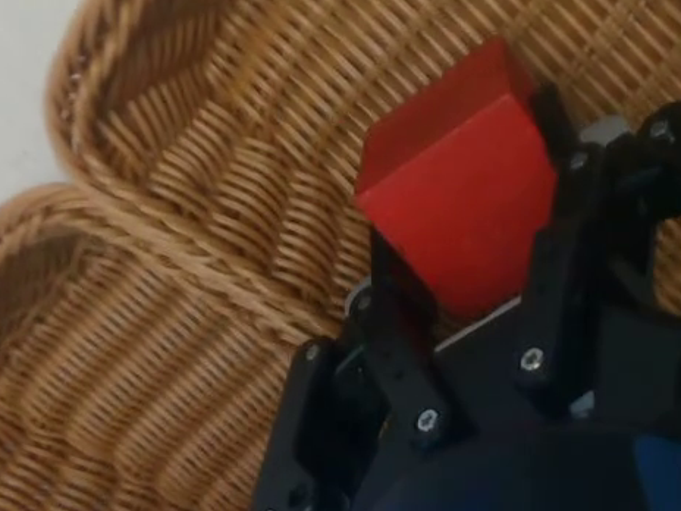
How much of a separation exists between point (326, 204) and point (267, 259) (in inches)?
1.43

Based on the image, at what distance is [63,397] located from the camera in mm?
413

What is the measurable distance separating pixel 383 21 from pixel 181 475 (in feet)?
0.80

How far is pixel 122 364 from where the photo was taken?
0.40 metres

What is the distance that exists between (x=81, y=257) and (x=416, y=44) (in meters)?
0.16

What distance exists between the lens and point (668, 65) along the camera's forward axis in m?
0.30

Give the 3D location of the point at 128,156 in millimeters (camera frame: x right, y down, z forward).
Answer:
(-66, -31, 286)

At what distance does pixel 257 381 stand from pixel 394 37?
0.17 meters

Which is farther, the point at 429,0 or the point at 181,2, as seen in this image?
the point at 429,0

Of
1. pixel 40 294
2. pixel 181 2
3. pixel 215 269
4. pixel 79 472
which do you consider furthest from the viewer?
pixel 79 472

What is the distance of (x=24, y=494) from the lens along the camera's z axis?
1.349ft

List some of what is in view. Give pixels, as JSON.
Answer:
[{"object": "cube", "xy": [460, 196]}]

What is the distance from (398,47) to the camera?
1.001ft

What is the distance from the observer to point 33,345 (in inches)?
15.68

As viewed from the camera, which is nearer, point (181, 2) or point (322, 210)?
point (181, 2)

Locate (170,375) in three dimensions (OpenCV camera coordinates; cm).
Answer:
(-7.6, 5.4, 40.1)

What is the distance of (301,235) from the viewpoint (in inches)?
12.36

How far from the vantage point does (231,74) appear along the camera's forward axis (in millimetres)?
316
